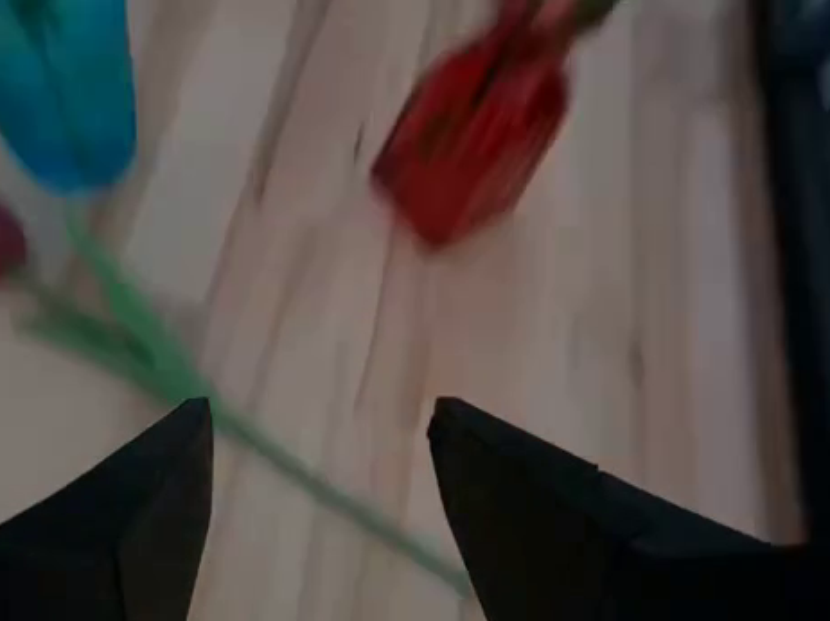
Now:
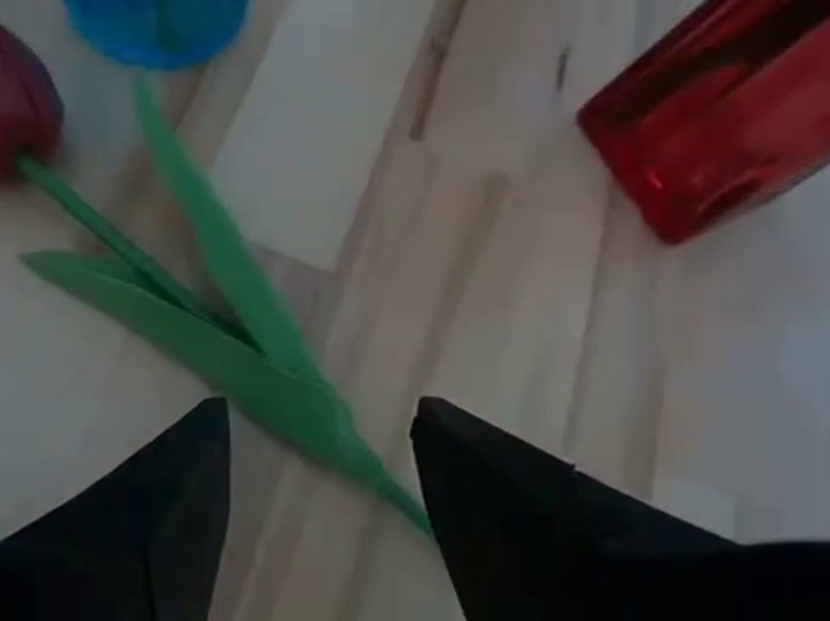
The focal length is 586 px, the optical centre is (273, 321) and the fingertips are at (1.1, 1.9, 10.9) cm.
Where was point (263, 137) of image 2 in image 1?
[154, 227]
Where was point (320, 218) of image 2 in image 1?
[194, 274]
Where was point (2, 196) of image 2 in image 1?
out of view
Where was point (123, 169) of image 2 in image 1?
[66, 263]
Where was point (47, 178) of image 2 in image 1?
[22, 278]
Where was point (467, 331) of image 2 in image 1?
[294, 332]
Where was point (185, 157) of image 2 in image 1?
[103, 251]
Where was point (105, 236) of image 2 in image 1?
[58, 309]
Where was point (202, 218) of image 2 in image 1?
[111, 290]
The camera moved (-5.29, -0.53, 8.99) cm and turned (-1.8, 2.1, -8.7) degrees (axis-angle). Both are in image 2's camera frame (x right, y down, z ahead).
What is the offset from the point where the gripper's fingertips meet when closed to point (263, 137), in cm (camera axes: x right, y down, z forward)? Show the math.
Same point in image 1: (154, 227)
Lens distortion: small
Without the rotation = (154, 227) rotated by (1.8, -2.1, 8.7) degrees = (148, 188)
Parallax in x = 148 - 263 = -115 px
Pixels from centre = 148 - 273 = -125 px
Depth = (focal length × move right - pixels from centre × move ahead) / parallax = (586 × (-5.29) - (-125) × 8.99) / (-115) = (-3099.94 - (-1123.75)) / (-115) = -1976.19 / (-115) = 17.2 cm
Right of the camera = (x - centre x) × depth / focal length = (263 - 273) × 17.2 / 586 = -0.3 cm
Down from the camera = (y - centre y) × depth / focal length = (137 - 321) × 17.2 / 586 = -5.4 cm
From the fingertips = (right, down, depth) - fingertips = (-0.3, -5.4, 17.2) - (1.1, 1.9, 10.9) = (-1.4, -7.3, 6.3) cm
Is that point where the fingertips would close? no
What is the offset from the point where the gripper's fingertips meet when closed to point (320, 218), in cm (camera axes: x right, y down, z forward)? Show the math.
Same point in image 1: (194, 274)
Lens distortion: small
Without the rotation = (194, 274) rotated by (1.8, -2.1, 8.7) degrees = (181, 242)
Parallax in x = 181 - 320 = -139 px
Pixels from centre = 181 - 273 = -92 px
Depth = (focal length × move right - pixels from centre × move ahead) / parallax = (586 × (-5.29) - (-92) × 8.99) / (-139) = (-3099.94 - (-827.08)) / (-139) = -2272.86 / (-139) = 16.4 cm
Right of the camera = (x - centre x) × depth / focal length = (320 - 273) × 16.4 / 586 = 1.3 cm
Down from the camera = (y - centre y) × depth / focal length = (218 - 321) × 16.4 / 586 = -2.9 cm
From the fingertips = (right, down, depth) - fingertips = (1.3, -2.9, 16.4) - (1.1, 1.9, 10.9) = (0.2, -4.8, 5.5) cm
Is that point where the fingertips would close? no
